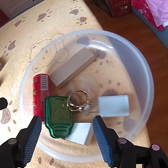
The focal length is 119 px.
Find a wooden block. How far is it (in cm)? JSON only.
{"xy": [73, 69], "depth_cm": 21.1}
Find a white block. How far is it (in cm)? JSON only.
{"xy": [81, 133], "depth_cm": 15.3}
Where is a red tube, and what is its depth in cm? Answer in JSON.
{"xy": [41, 94], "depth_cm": 20.0}
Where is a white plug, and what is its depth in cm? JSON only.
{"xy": [113, 105], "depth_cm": 15.5}
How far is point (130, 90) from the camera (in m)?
0.174
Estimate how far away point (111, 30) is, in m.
1.093
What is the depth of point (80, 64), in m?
0.208
